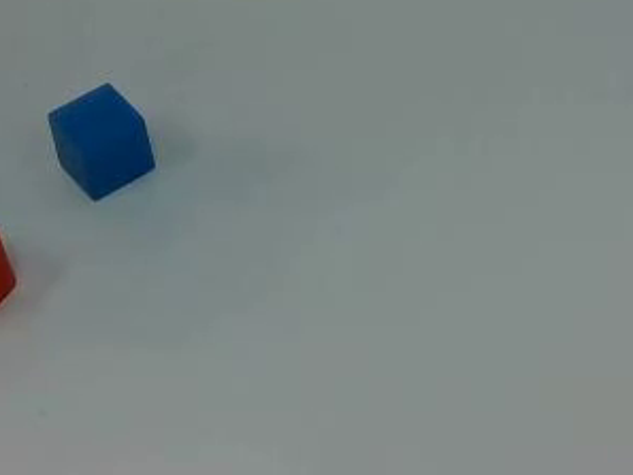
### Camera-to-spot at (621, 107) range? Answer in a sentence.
Measured from the camera, the spot at (621, 107) is 21.5 inches away.

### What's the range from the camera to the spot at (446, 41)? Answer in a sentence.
Looking through the camera, the spot at (446, 41) is about 22.7 inches away.

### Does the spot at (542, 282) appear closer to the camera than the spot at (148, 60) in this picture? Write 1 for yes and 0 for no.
1

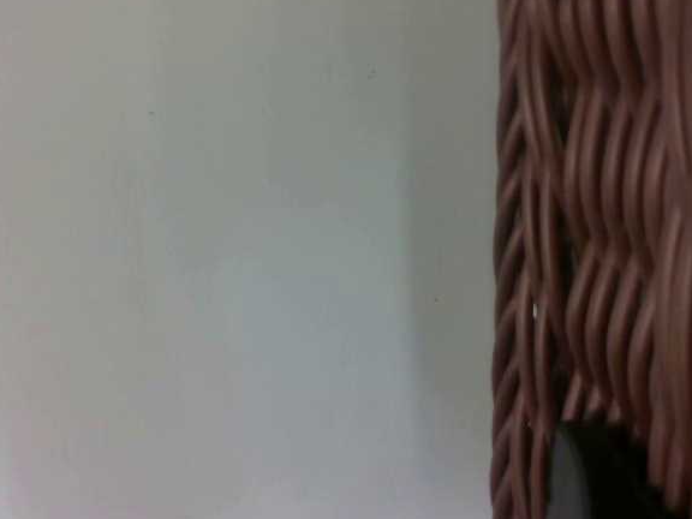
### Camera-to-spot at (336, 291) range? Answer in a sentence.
Measured from the camera, the spot at (336, 291) is 10.6 inches away.

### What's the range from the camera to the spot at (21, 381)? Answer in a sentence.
Looking through the camera, the spot at (21, 381) is about 8.8 inches away.

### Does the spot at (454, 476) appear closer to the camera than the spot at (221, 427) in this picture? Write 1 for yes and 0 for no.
0

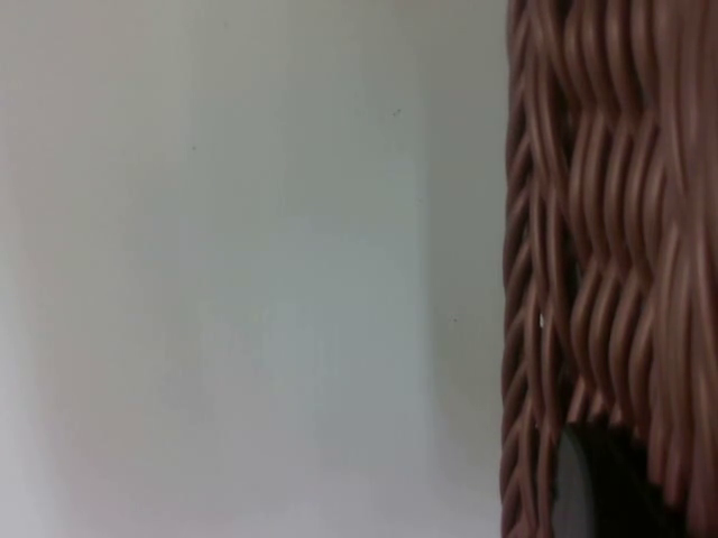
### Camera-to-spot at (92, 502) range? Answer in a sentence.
Measured from the camera, the spot at (92, 502) is 9.2 inches away.

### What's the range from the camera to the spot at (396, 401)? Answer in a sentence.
Looking through the camera, the spot at (396, 401) is about 11.3 inches away.

